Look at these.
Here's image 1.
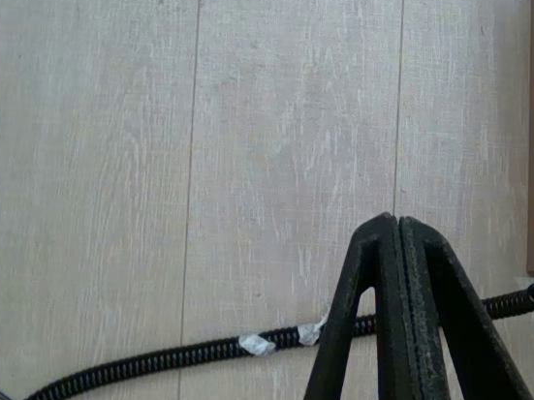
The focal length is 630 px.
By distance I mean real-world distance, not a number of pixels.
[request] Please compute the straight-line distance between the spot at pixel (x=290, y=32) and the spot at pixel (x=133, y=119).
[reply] 17.9 centimeters
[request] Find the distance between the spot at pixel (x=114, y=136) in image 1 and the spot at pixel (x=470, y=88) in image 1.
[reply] 36.0 centimeters
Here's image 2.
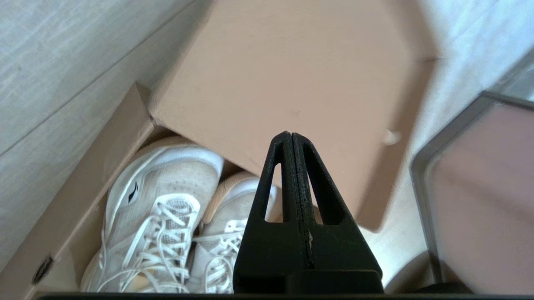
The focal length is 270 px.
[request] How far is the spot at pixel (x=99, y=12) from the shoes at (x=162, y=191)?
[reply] 19.5 centimeters
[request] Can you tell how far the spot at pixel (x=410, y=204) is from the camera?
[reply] 70.6 centimeters
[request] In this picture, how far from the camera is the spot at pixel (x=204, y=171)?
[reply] 33.3 centimeters
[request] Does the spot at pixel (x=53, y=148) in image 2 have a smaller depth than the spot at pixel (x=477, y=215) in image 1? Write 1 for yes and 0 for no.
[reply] 1
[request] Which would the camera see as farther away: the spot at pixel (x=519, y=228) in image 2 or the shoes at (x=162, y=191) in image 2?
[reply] The spot at pixel (x=519, y=228) in image 2
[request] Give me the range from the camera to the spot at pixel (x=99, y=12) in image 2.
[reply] 26.3 centimeters
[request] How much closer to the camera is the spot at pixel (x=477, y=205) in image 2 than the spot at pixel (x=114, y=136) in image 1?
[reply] 15.0 centimeters
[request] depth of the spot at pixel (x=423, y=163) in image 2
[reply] 56.8 centimeters
